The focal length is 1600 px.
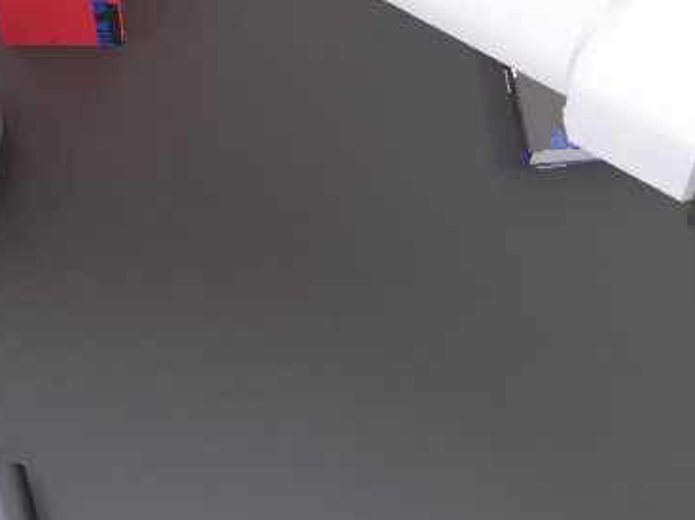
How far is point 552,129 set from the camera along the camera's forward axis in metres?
0.731

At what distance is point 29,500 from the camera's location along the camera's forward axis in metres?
0.631

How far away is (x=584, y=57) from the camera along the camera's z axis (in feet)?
1.207

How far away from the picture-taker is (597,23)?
372 millimetres

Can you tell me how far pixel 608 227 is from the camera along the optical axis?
726 mm

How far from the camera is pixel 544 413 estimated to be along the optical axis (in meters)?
0.682

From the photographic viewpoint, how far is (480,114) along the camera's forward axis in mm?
750

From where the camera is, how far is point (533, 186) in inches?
28.90

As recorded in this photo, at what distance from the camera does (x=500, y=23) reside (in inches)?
15.06
